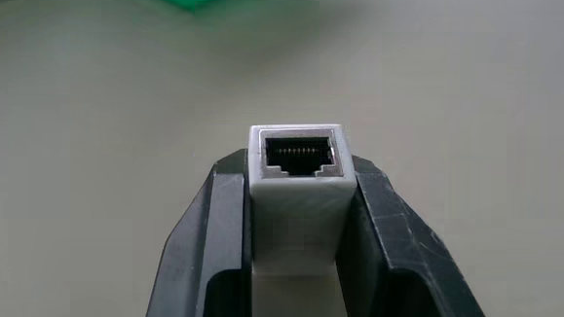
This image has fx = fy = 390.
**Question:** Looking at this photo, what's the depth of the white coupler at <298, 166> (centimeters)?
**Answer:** 8.3 centimeters

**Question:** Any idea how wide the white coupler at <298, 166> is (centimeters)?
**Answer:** 1.9 centimeters

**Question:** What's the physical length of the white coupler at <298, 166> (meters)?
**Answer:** 0.035 meters

